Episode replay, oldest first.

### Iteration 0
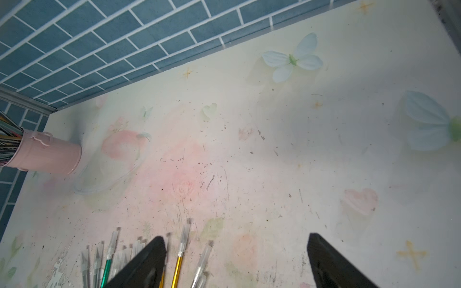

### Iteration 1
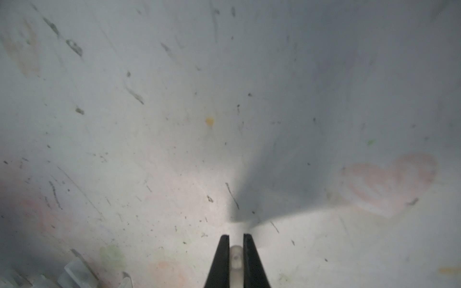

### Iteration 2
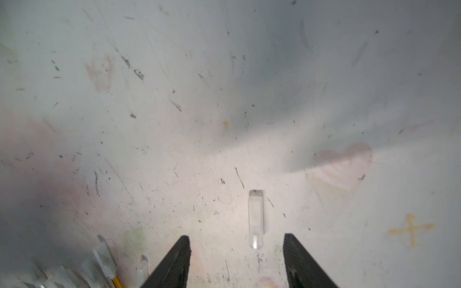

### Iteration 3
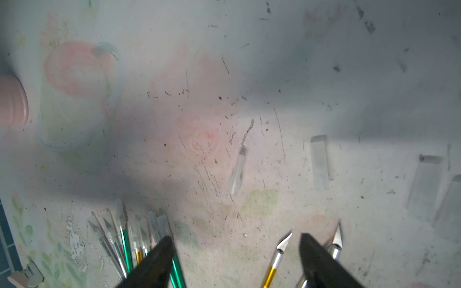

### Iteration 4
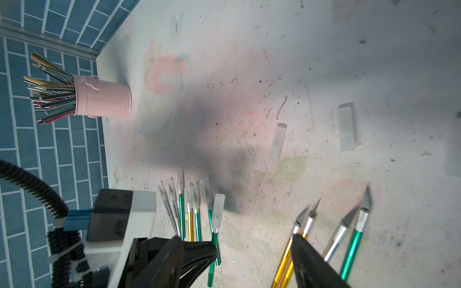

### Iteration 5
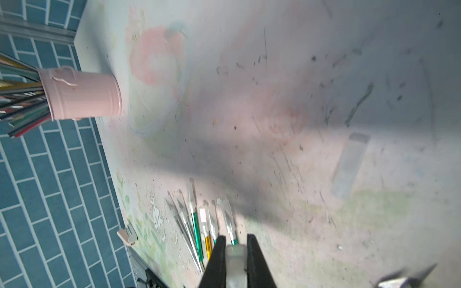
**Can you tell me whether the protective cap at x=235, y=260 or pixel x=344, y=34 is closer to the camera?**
That's the protective cap at x=235, y=260.

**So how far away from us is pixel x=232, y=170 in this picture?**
Close to 20.2 cm.

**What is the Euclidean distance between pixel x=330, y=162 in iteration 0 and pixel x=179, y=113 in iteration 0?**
About 32.1 cm, straight-line.

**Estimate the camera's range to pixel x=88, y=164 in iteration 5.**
58.8 cm.

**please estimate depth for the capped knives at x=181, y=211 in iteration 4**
Roughly 34.0 cm from the viewpoint.

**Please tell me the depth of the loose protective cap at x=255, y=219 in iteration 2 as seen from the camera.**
Maybe 14.3 cm.

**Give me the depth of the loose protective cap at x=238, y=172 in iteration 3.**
I'd estimate 18.2 cm.

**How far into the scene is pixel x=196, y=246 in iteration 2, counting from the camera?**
The depth is 17.1 cm.

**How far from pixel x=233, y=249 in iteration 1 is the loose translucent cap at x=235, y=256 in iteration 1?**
They're about 0.5 cm apart.

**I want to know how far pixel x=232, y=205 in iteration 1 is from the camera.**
I'd estimate 10.2 cm.

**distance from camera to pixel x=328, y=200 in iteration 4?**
Pixel x=328, y=200 in iteration 4 sits about 18.1 cm away.

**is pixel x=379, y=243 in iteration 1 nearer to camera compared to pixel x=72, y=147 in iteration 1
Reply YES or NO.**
YES

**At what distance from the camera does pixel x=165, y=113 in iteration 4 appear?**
I'd estimate 36.2 cm.

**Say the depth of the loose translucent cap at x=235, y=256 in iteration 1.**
The depth is 8.4 cm.

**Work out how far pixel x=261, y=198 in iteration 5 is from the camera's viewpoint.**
18.4 cm from the camera.

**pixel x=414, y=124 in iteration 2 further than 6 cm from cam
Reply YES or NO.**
YES

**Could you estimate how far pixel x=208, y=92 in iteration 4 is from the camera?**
About 27.7 cm.

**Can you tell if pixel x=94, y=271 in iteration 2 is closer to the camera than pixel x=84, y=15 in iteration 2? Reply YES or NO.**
NO

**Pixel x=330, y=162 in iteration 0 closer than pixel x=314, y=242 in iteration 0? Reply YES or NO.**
NO

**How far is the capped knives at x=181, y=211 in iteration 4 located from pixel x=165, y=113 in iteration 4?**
That's roughly 20.4 cm.

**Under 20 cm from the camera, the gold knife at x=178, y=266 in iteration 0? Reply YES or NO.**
NO

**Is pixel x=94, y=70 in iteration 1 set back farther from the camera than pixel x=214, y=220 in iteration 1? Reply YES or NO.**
NO

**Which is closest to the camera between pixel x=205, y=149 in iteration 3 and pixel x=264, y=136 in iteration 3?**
Pixel x=264, y=136 in iteration 3 is nearer.

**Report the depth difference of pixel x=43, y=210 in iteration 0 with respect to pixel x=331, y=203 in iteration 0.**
23.9 cm farther.

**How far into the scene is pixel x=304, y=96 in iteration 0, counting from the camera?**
28.8 cm, roughly.

